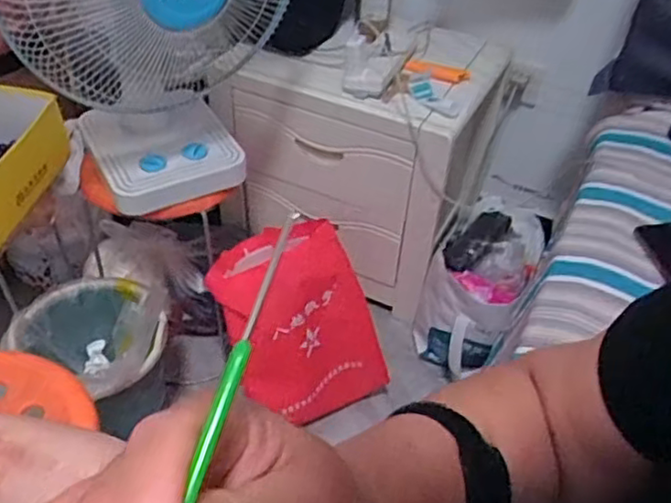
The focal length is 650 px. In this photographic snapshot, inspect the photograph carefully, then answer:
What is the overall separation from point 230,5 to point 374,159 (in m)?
0.418

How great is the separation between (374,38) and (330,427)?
0.785 m

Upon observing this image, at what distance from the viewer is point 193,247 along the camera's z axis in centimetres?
133.1

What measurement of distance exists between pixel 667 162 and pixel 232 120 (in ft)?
2.646

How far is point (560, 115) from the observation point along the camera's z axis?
1677 millimetres

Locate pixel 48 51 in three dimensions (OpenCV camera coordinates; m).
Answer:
(-0.361, -0.251, 0.807)

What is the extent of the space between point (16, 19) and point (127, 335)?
1.646 ft

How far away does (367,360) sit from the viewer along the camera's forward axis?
4.007 feet

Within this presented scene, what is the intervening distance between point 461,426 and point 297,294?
0.734 m

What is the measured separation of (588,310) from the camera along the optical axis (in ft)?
2.612

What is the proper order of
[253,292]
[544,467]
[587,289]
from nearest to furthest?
[544,467], [587,289], [253,292]

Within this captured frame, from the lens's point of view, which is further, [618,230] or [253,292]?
[253,292]

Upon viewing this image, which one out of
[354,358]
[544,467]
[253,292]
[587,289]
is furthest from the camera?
[354,358]

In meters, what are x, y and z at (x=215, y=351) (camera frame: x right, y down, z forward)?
(-0.259, 0.216, 1.391)

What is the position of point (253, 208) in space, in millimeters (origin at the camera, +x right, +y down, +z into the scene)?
(-184, -95, 1436)

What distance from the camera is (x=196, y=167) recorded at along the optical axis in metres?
1.047

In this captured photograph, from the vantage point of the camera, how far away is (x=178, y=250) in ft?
4.339

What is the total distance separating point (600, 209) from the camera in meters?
0.955

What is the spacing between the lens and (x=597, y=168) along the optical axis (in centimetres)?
106.3

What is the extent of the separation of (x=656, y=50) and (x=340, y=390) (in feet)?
2.862

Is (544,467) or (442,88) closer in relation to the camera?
(544,467)

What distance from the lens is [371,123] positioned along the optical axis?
118.8 cm

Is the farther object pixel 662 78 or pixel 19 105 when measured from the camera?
pixel 662 78
